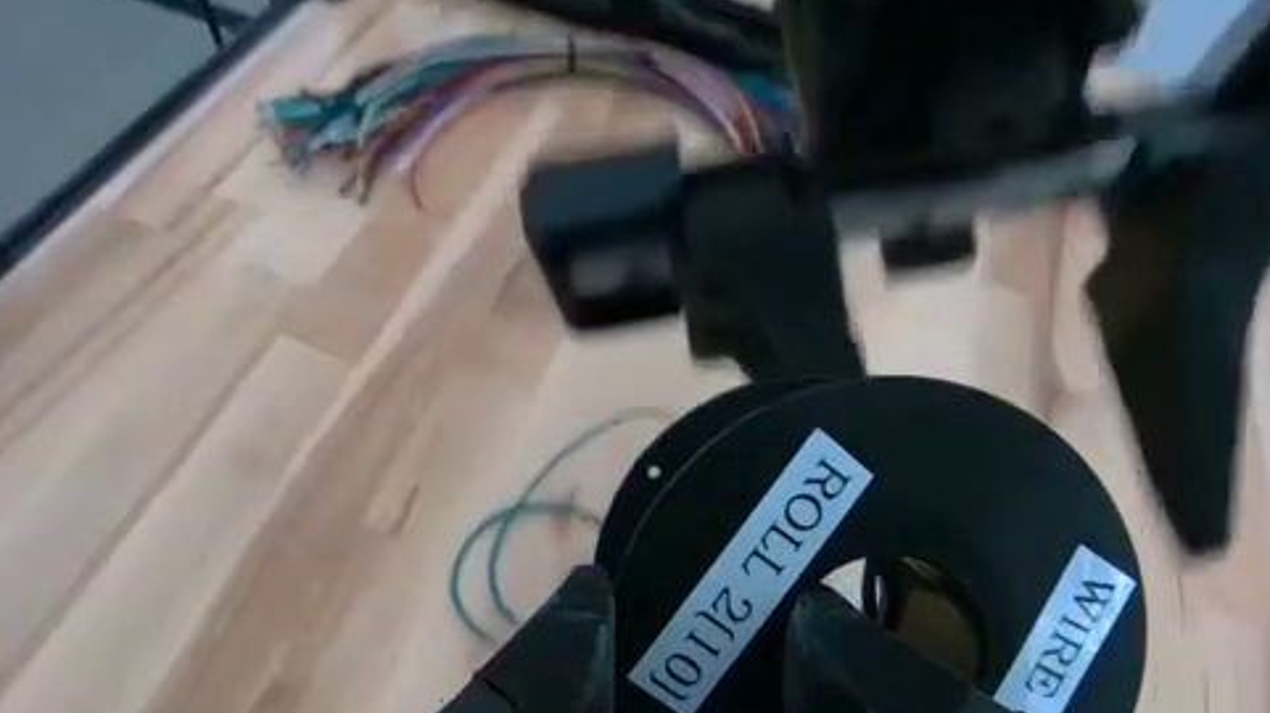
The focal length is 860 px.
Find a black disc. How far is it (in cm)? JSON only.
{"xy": [986, 500], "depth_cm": 10.6}
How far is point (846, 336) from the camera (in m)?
0.165
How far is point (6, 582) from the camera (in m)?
0.347
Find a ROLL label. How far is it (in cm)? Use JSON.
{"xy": [819, 484], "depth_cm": 10.3}
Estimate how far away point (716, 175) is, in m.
0.164
